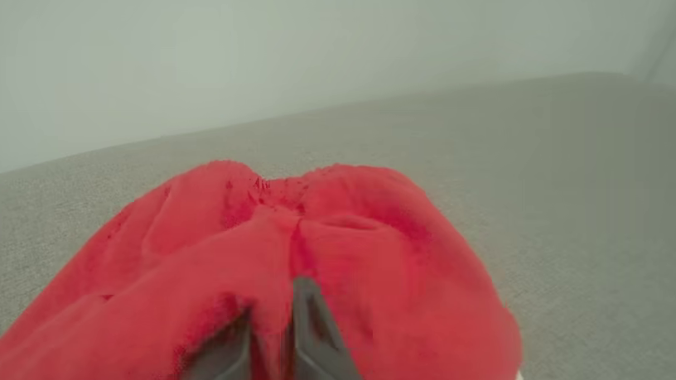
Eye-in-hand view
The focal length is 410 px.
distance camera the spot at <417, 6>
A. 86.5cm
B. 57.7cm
B
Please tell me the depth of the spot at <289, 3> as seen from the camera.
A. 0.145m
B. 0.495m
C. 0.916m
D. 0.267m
B
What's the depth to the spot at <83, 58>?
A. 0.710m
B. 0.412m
B
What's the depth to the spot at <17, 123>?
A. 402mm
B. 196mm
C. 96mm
A
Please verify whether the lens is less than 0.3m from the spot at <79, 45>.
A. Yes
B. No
B
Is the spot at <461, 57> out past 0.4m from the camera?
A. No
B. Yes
B
